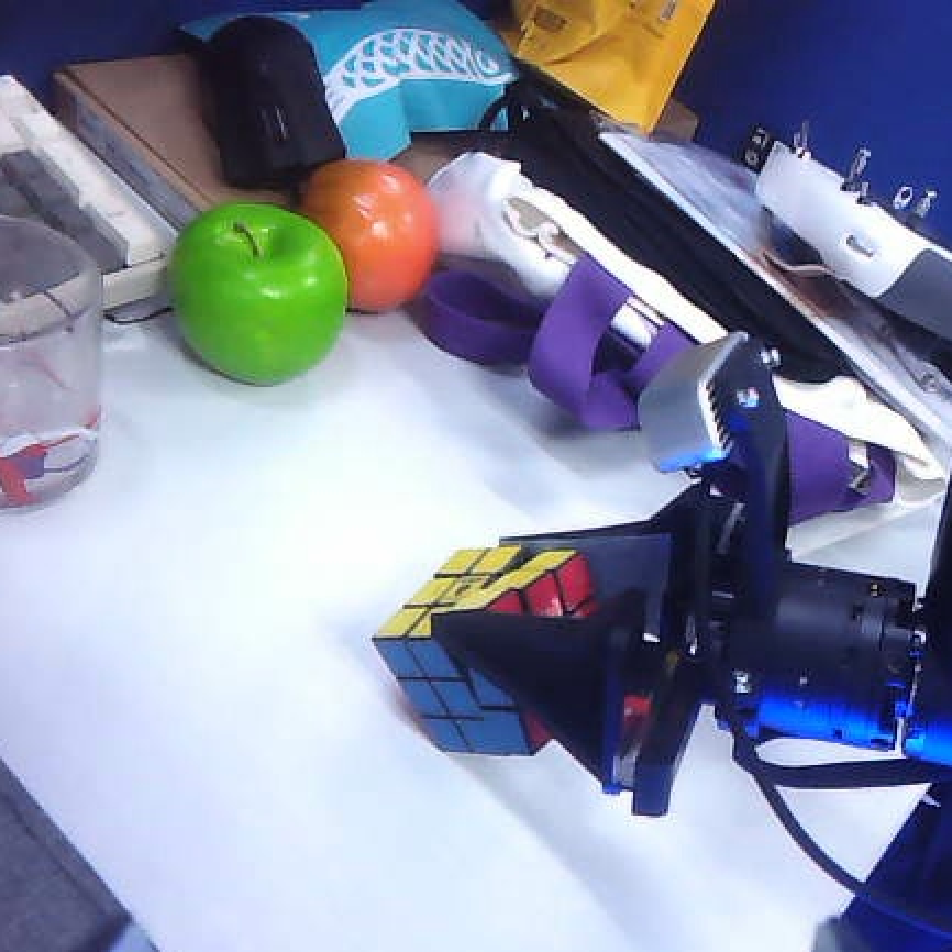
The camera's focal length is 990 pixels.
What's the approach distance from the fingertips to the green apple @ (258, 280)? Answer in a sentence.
In the pointing direction, the distance still to close between the jaws and the green apple @ (258, 280) is 0.377 m.
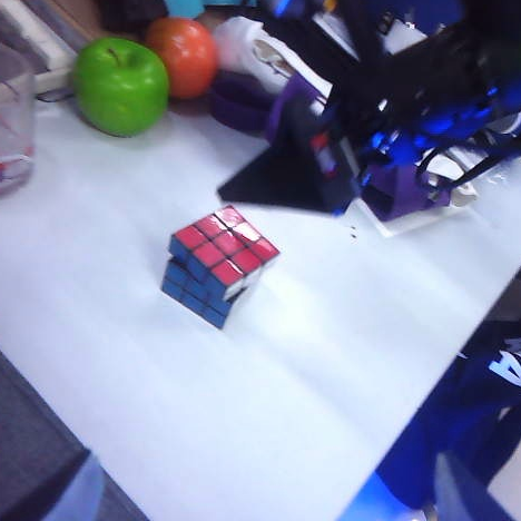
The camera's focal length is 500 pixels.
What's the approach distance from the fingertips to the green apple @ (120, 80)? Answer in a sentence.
In the pointing direction, the distance still to close between the jaws and the green apple @ (120, 80) is 0.373 m.
